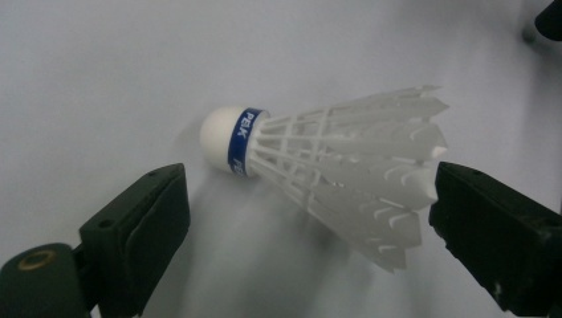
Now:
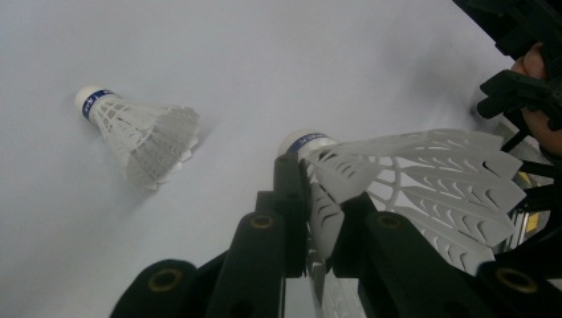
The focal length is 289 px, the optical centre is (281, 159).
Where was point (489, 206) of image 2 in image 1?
moved
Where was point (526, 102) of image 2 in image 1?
moved
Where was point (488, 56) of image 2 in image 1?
out of view
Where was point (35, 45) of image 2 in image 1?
out of view
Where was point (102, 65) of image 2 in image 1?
out of view
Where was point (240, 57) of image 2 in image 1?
out of view
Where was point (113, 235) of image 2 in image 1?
out of view
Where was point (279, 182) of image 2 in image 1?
on the gripper
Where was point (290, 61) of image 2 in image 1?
out of view
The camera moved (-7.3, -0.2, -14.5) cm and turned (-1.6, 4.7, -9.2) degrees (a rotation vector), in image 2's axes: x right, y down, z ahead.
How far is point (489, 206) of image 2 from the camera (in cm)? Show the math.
In image 1: it moved, so can't triangulate
Depth ≈ 13.8 cm
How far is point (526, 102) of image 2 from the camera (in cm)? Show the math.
In image 1: it moved, so can't triangulate
Depth ≈ 22.9 cm
